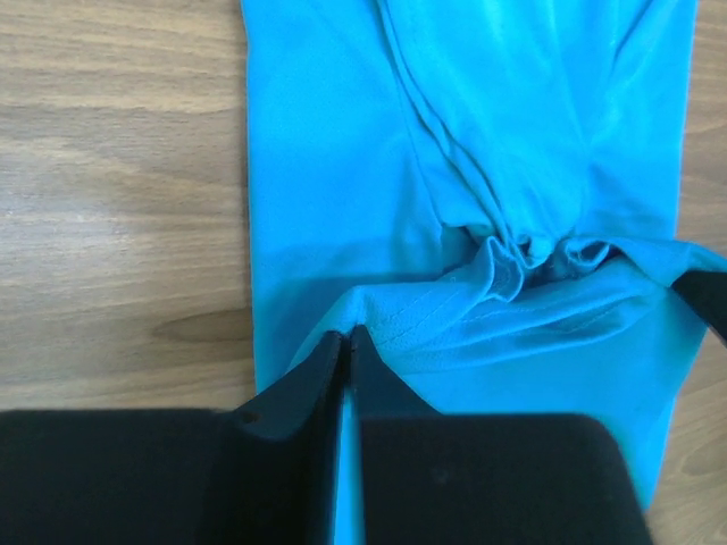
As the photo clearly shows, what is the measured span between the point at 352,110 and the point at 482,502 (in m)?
0.17

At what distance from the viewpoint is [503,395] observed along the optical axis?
0.707ft

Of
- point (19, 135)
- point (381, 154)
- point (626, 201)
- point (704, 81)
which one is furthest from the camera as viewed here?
point (704, 81)

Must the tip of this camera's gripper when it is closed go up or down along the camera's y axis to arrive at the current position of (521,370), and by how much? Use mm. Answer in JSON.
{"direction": "down", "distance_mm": 26}

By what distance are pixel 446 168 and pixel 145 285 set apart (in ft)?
0.42

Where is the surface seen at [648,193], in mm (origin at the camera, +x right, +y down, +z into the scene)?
(155, -47, 243)

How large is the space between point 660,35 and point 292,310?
0.24 meters

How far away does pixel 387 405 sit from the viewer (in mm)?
81

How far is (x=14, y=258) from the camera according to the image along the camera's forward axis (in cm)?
14.5

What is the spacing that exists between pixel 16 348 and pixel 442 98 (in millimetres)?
183

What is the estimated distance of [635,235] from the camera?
0.24 m

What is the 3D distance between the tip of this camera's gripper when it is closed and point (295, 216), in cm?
5.3

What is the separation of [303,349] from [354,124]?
91 mm

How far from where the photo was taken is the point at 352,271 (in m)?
0.18

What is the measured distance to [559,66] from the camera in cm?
20.9

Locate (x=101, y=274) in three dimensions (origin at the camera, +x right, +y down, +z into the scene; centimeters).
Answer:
(-9.3, -0.1, 15.5)

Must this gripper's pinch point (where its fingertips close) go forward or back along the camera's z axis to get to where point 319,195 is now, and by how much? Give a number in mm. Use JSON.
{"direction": "forward", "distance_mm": 25}

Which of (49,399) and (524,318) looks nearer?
(49,399)

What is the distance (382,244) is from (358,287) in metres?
0.03

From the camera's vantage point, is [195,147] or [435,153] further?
[435,153]

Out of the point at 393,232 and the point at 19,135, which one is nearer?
the point at 19,135

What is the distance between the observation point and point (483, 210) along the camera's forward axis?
19.5 cm

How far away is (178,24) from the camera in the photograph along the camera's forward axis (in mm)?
154

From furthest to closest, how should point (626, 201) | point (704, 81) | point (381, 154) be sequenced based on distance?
1. point (704, 81)
2. point (626, 201)
3. point (381, 154)

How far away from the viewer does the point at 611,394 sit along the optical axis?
238mm

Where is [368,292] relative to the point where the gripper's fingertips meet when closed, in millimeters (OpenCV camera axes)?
(7, -13, 15)

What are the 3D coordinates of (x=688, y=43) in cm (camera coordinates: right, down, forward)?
(17.9, -13.0, 24.5)
